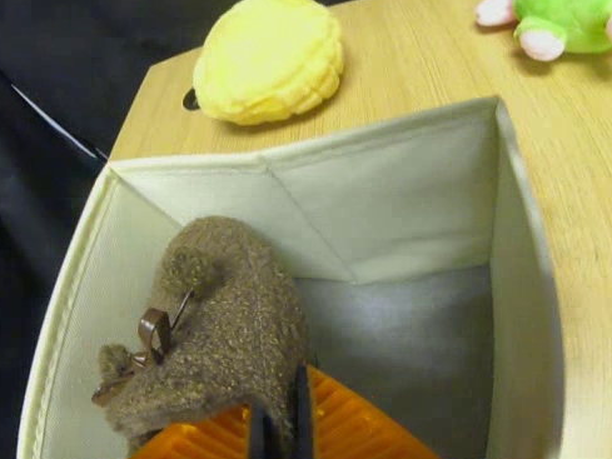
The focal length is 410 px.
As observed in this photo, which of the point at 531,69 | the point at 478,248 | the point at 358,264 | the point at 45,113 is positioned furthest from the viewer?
the point at 45,113

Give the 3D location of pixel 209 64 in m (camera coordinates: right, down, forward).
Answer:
(-0.093, -0.185, 0.364)

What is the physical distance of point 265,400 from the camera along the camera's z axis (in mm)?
112

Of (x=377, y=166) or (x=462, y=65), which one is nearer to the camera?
(x=377, y=166)

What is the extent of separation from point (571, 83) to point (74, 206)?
0.943m

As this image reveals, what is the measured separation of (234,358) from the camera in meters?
0.124

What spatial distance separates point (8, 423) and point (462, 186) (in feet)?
2.787

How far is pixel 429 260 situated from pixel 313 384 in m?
0.144

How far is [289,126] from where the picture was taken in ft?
1.362

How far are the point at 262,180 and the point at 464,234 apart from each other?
0.374 feet

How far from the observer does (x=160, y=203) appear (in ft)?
0.736

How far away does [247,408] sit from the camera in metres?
0.110

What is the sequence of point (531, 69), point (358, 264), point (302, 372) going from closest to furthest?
point (302, 372), point (358, 264), point (531, 69)

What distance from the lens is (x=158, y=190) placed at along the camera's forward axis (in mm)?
212

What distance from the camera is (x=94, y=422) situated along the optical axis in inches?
6.23

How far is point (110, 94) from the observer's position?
0.787 meters

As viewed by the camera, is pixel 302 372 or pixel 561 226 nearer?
pixel 302 372

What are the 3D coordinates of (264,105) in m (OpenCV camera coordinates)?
(-0.037, -0.130, 0.358)

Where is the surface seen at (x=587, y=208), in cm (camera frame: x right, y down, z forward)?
(21.7, -1.4, 26.1)

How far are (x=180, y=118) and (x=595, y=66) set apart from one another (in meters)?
0.501

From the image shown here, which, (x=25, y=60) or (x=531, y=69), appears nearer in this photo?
(x=531, y=69)

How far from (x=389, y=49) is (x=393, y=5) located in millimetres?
114

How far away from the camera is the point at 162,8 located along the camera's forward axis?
1.942 feet
